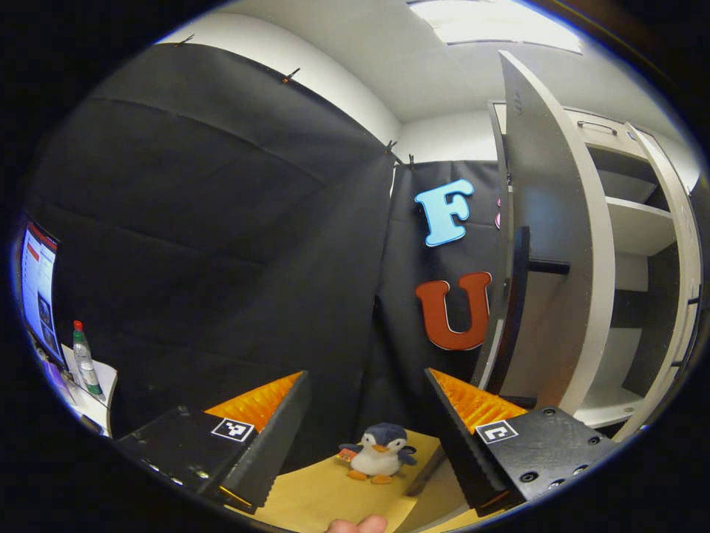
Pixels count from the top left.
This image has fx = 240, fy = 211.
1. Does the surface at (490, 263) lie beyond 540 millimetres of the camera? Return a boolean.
true
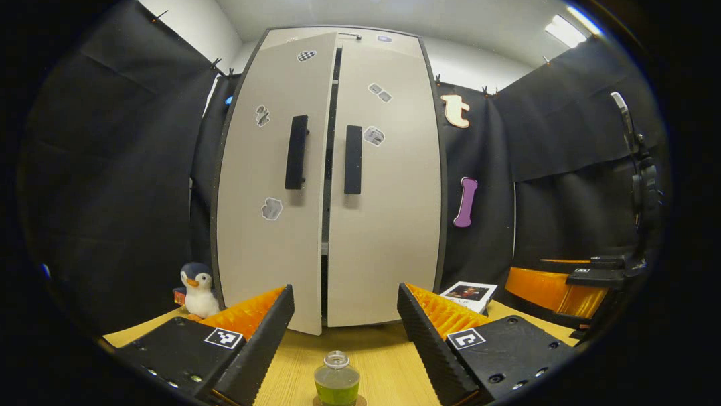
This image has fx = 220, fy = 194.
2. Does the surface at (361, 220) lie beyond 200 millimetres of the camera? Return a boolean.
true
